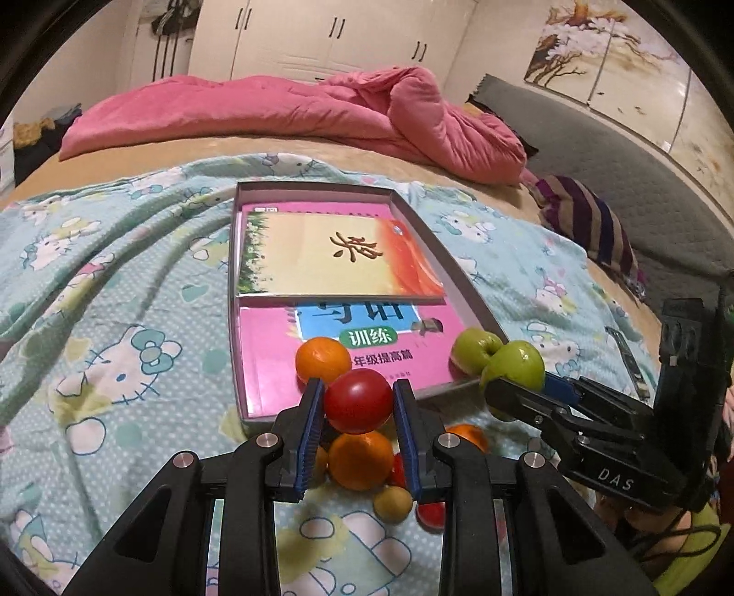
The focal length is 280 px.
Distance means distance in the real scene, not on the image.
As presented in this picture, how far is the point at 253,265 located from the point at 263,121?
51.8 centimetres

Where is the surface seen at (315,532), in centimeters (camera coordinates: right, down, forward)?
(-2.7, 12.5, 12.5)

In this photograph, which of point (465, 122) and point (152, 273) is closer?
point (152, 273)

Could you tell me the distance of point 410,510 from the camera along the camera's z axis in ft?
0.47

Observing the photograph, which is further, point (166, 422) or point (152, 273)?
point (152, 273)

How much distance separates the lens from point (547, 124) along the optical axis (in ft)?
3.59

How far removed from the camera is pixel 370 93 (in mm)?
748

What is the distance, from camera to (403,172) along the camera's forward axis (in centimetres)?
57.5

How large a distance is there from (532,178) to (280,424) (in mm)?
1414

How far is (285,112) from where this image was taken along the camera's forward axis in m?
0.53

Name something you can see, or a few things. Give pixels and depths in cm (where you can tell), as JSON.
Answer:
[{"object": "grey box", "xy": [464, 284], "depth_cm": 28.5}, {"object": "Hello Kitty blanket", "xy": [115, 321]}, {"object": "red tomato", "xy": [359, 400], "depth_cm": 10.8}, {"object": "small brown fruit", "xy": [392, 503], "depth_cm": 13.9}, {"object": "striped pillow", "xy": [587, 225], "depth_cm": 62.8}, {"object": "pink duvet", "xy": [321, 115], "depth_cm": 56.5}]

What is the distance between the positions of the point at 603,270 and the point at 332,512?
92.7 centimetres

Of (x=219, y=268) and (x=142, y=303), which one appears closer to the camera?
(x=142, y=303)

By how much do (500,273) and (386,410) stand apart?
0.33 m

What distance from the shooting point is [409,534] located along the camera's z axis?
136 mm

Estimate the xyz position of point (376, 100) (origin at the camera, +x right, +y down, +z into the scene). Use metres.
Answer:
(0.048, -0.721, 0.754)

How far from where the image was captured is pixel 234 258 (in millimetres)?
239

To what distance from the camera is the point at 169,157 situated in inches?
15.53
